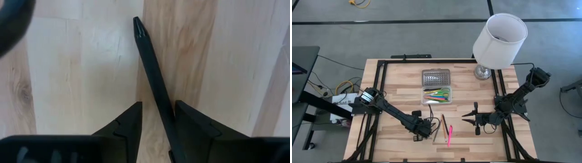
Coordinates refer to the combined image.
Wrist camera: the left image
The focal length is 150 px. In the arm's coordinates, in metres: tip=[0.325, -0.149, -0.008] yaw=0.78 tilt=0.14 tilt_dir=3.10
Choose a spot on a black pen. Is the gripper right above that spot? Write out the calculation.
Black pen: at (152, 74)
Where the gripper would land: (159, 108)
Error right in the image ≈ -0.006 m
Error up in the image ≈ 0.027 m
Image right, in the arm's axes = (cos(yaw), sin(yaw)) = (cos(0.78), sin(0.78)) = (0.711, 0.703)
Image up, in the arm's axes = (-sin(yaw), cos(yaw)) = (-0.703, 0.711)
Move = error right × image right + error up × image up = -0.006 × (0.711, 0.703) + 0.027 × (-0.703, 0.711) = (-0.023, 0.015) m
Goal = tip + move = (0.325, -0.149) + (-0.023, 0.015) = (0.302, -0.134) m
Distance to move = √((-0.023)² + 0.015²) = 0.027 m
Lined up (within 0.02 m)? 0.027 ≥ 0.02, so no
